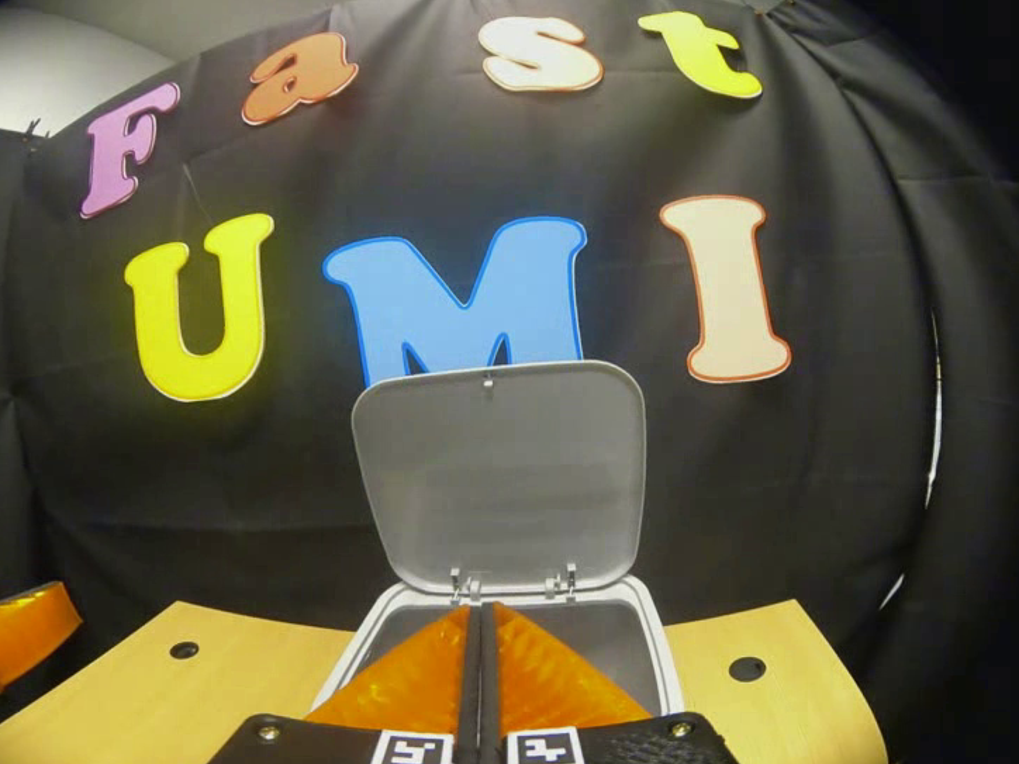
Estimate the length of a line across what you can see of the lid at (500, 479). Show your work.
Real span ~ 19.1 cm
Opposite edges: (367, 487), (643, 471)
Apparent span = sqrt((643 - 367)**2 + (487 - 471)**2) = 276 px
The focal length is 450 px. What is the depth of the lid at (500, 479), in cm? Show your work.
Distance = focal length * real span / apparent span = 450 * 19.1 / 276 = 31.1 cm
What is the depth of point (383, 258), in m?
0.53
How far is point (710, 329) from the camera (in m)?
0.53
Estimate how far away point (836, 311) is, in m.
0.50
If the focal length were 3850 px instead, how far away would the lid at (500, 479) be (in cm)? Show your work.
Distance = focal length * real span / apparent span = 3850 * 19.1 / 276 = 266.4 cm
